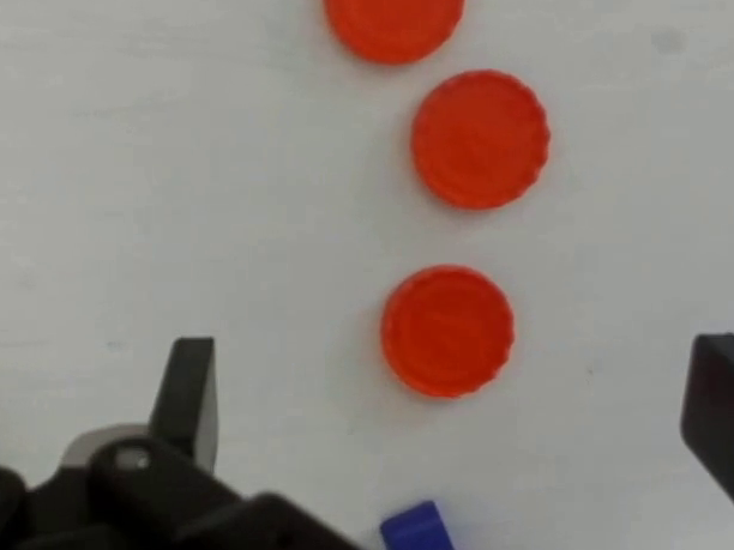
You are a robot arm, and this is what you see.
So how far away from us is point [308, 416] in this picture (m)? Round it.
roughly 0.21 metres
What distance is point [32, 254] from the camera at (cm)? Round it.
roughly 19 centimetres
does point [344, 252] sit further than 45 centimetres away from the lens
no
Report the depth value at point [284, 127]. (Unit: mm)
roughly 201 millimetres
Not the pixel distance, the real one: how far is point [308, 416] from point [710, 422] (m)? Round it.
roughly 0.09 metres
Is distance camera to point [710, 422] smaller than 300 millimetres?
yes
